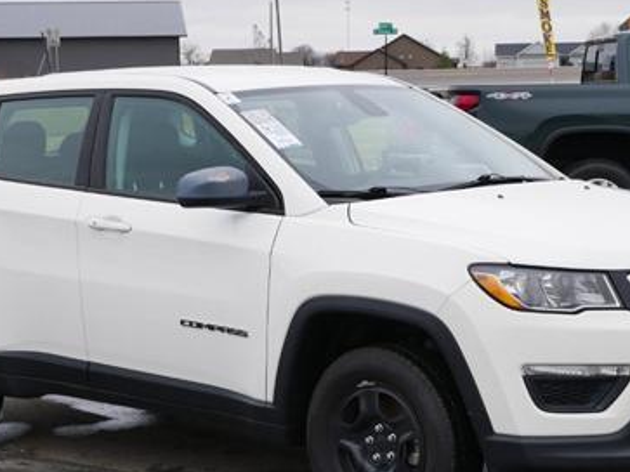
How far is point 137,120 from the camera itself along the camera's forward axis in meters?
6.52

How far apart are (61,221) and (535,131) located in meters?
7.58

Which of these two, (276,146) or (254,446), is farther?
(254,446)

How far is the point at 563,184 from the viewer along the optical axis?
6426 millimetres

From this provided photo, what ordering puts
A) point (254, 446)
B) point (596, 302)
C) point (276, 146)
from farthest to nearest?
1. point (254, 446)
2. point (276, 146)
3. point (596, 302)

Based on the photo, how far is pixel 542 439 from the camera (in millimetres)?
5115

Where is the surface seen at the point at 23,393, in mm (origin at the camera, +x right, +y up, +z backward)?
(-1327, -715, -6866)

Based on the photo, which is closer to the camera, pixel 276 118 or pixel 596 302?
pixel 596 302

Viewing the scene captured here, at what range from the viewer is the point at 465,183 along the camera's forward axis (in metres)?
6.17

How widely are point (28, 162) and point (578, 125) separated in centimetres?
756

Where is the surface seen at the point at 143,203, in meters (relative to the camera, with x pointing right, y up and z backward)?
(-0.71, 0.13, -6.29)

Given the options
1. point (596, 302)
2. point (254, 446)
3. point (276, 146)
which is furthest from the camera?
point (254, 446)

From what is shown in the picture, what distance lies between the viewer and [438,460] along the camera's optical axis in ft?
17.4

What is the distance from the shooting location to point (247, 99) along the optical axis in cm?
630

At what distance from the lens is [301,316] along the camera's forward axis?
562cm

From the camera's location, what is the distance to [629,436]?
511 centimetres

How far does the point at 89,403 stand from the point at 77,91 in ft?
6.96

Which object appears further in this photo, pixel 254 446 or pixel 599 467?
pixel 254 446

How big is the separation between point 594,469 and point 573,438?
13cm

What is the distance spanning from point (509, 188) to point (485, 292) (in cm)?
109

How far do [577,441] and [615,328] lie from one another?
1.33ft

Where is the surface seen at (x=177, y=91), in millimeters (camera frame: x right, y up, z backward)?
(-577, 609, -6384)

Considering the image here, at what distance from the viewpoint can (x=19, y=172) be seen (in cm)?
691
